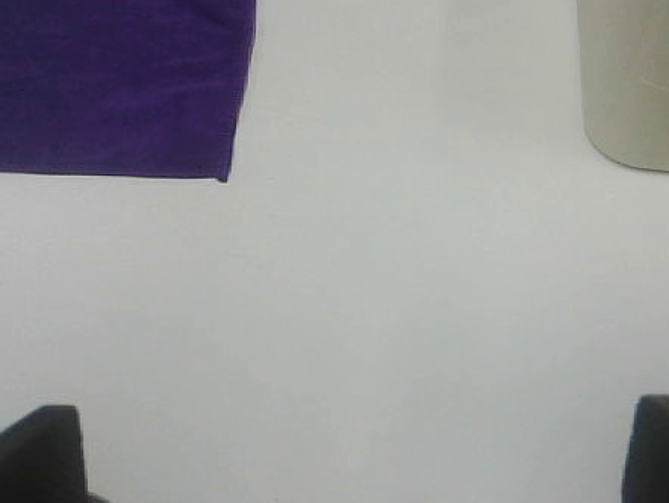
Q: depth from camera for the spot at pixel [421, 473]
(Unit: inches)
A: 13.7
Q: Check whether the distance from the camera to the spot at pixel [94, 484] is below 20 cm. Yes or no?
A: no
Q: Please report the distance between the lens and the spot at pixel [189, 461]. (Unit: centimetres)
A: 35.0
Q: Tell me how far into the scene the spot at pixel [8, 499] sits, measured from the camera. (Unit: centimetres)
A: 9.6
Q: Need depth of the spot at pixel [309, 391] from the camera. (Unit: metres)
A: 0.368
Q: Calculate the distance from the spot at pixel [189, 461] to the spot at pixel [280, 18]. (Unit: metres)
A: 0.300
